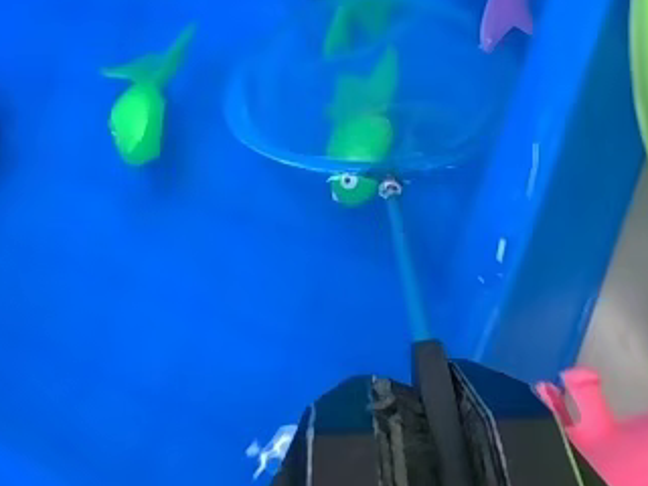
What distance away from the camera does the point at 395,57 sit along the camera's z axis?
0.202 meters

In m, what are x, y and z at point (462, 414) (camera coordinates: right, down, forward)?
(0.014, 0.017, 0.078)

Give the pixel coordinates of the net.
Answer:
(361,100)

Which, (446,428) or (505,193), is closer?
(446,428)

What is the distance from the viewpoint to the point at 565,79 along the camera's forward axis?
0.394 feet

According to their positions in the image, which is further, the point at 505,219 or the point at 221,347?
the point at 221,347

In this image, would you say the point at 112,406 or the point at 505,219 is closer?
the point at 505,219

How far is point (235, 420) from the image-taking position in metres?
0.204

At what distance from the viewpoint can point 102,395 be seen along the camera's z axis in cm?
23.0

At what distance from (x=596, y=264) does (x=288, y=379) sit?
8.1cm

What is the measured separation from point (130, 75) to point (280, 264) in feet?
0.284

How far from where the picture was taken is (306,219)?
0.697 feet

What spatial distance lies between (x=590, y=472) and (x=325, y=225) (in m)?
0.146

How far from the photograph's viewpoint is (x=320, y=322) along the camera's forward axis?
0.200 m

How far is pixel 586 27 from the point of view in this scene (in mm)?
121

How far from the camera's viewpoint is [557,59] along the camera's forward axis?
122mm

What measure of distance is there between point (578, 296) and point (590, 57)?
2.35 inches

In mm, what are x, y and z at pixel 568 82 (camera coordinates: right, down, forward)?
(37, -24, 120)
